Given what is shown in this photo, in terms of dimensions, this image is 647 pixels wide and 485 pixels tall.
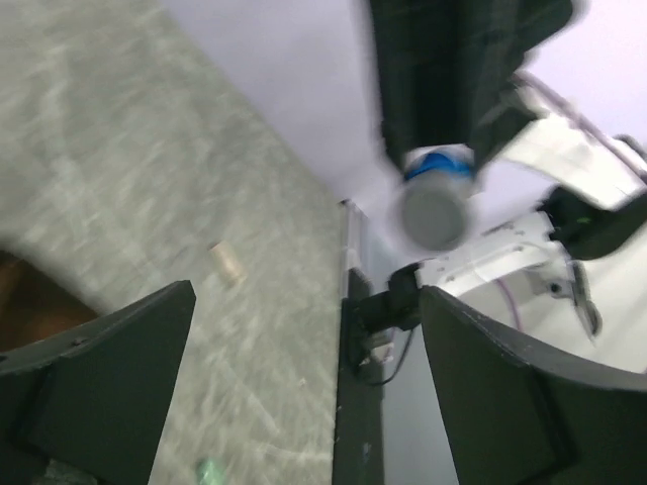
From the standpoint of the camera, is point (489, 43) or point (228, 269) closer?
point (489, 43)

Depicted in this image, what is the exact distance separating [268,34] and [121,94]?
289 mm

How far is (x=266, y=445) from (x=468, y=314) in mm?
388

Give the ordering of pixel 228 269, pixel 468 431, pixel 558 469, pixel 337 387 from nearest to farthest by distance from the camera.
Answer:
pixel 558 469 < pixel 468 431 < pixel 228 269 < pixel 337 387

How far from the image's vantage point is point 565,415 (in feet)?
0.197

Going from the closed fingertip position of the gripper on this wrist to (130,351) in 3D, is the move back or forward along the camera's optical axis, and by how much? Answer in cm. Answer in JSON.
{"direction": "back", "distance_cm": 4.8}

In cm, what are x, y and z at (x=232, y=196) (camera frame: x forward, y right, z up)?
(55.0, -12.5, 6.7)

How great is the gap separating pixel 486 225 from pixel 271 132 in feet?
1.806

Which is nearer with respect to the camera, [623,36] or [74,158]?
[74,158]

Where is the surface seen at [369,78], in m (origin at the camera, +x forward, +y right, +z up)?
(0.685, 0.082, 0.290)

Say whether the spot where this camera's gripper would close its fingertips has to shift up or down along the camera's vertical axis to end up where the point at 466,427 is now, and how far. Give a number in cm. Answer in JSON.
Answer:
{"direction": "down", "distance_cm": 2.9}

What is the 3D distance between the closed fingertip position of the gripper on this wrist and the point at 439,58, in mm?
141

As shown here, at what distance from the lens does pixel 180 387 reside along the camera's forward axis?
0.370 m

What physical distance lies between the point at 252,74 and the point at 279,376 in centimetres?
50.6

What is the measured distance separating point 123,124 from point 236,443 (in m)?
0.364

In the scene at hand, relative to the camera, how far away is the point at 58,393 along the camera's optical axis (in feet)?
0.242

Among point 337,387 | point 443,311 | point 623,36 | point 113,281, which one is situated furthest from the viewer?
point 623,36

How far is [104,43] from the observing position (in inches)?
18.33

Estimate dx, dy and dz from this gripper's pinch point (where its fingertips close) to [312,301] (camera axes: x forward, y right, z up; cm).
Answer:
(46.1, -0.8, -6.9)

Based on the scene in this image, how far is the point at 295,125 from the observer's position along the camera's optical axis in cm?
75.4

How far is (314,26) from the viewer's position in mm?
630

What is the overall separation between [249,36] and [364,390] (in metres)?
0.602

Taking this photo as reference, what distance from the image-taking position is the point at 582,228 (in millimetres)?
455

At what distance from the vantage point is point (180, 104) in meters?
0.537

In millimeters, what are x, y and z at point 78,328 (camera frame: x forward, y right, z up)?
(97, -60, -21)

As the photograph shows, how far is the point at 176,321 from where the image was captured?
0.132 m

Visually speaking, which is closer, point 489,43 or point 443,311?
point 443,311
